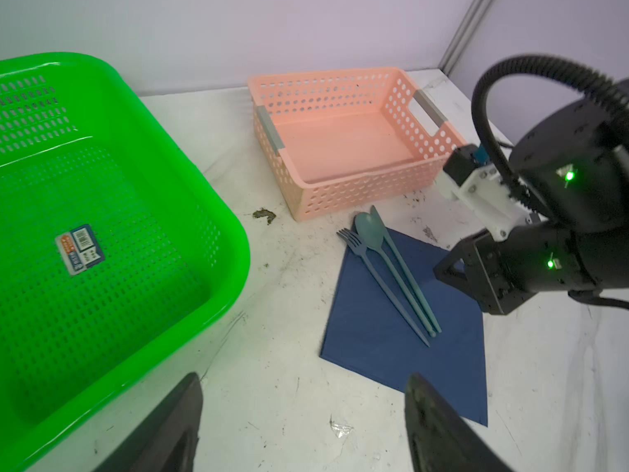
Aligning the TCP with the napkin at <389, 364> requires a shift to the right.
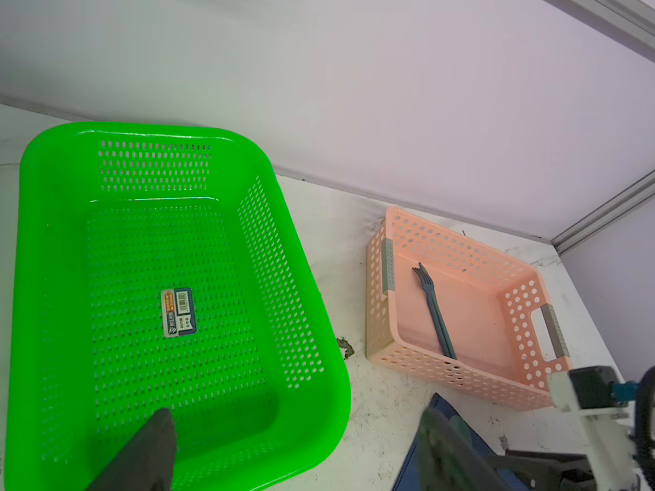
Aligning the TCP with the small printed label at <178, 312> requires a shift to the left.
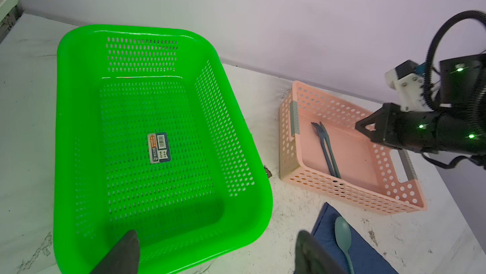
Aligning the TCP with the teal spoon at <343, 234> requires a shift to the right.
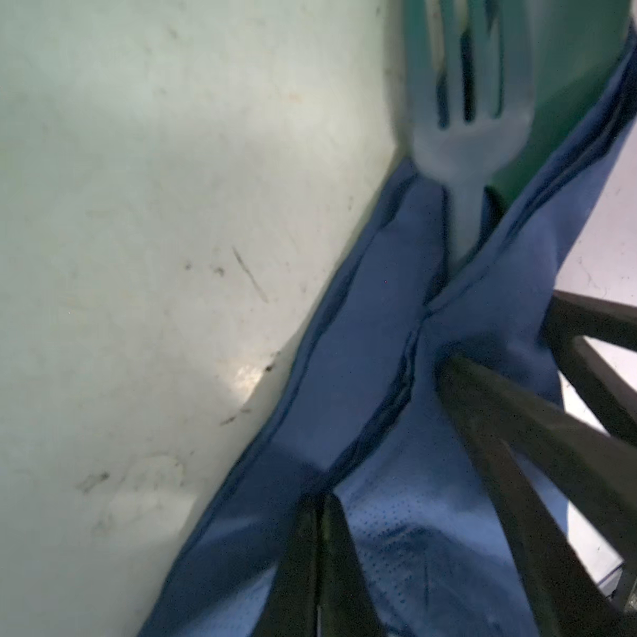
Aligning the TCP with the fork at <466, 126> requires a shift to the right.
